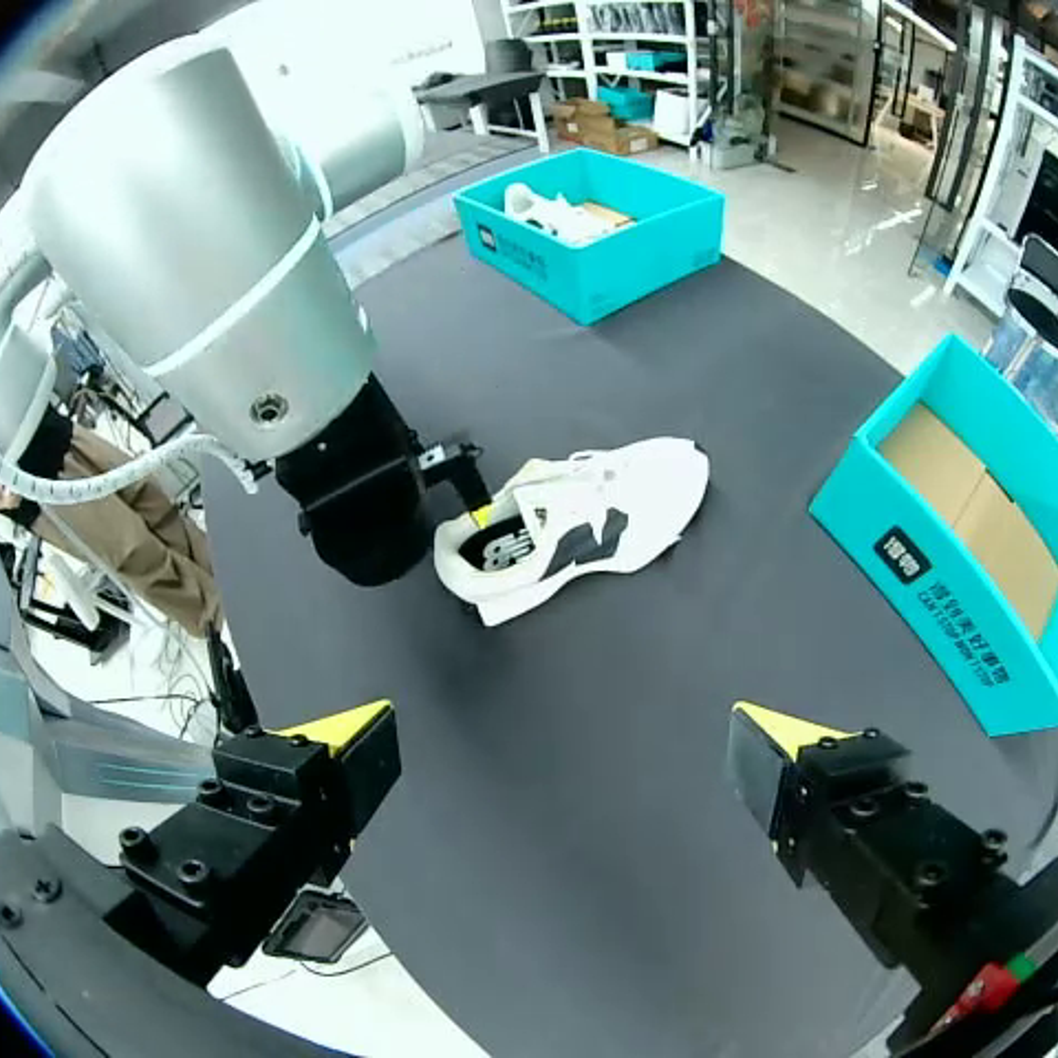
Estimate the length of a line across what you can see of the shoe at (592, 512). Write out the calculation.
Actual size ≈ 28.3 cm
Edge pixels: (437, 573), (708, 467)
Apparent size = √((708 − 437)² + (573 − 467)²) = 291 px
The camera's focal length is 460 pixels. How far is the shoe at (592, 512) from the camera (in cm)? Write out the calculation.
Depth = focal length × actual size / apparent size = 460 × 28.3 / 291 = 44.7 cm
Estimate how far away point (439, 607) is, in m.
0.48
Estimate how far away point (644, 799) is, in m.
0.38
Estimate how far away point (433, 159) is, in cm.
114.7
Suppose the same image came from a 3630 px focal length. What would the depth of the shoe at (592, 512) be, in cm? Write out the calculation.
Depth = focal length × actual size / apparent size = 3630 × 28.3 / 291 = 353.0 cm
